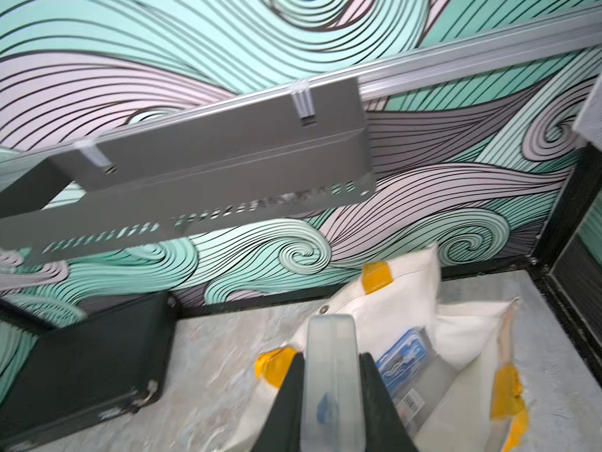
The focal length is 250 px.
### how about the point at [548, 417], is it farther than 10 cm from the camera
Yes

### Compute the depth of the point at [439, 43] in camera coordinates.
Approximately 27.2 cm

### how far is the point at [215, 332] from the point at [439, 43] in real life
Approximately 60.8 cm

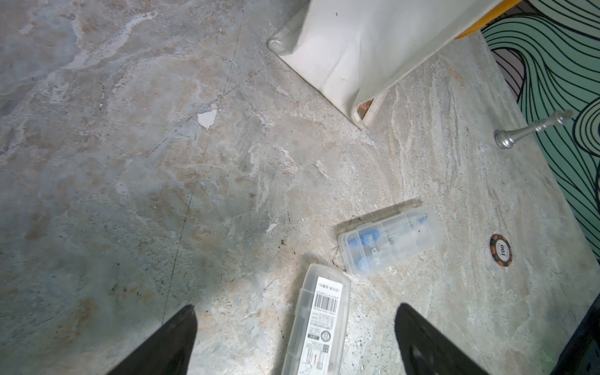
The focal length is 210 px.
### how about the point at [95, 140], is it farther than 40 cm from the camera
No

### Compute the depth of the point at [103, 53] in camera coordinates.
Approximately 17.9 cm

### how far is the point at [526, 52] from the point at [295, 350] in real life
Approximately 66.2 cm

